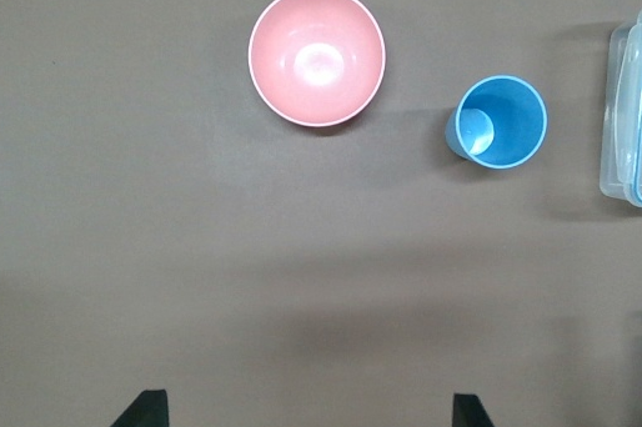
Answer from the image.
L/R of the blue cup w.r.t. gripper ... right
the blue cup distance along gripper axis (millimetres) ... 369
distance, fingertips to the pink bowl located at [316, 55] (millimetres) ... 428
